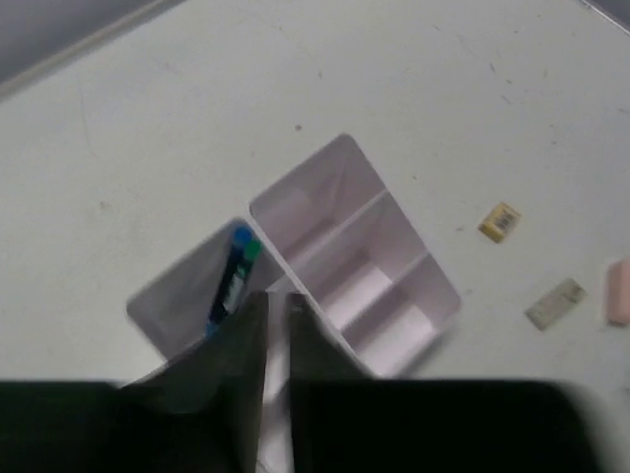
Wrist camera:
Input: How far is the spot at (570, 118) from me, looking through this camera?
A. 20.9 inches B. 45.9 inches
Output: A
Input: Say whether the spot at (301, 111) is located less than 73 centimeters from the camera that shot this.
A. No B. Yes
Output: B
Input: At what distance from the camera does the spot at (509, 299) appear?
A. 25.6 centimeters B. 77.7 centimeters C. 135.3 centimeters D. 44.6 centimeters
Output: D
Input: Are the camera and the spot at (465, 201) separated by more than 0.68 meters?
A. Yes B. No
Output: B
